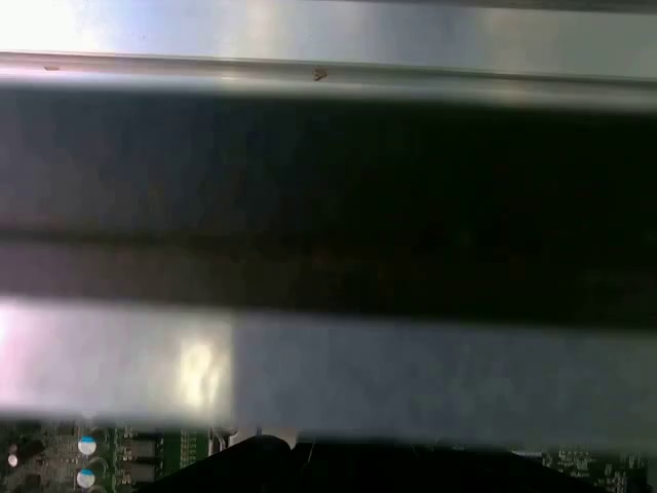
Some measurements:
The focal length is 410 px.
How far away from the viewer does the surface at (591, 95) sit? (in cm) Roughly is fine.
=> 21 centimeters
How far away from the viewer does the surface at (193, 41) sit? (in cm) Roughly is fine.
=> 20 centimeters
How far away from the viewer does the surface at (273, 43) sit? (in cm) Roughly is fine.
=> 20 centimeters
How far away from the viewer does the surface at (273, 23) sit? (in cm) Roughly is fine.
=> 20 centimeters
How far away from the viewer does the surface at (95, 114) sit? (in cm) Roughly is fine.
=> 22 centimeters
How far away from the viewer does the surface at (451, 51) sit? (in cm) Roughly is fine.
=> 20 centimeters
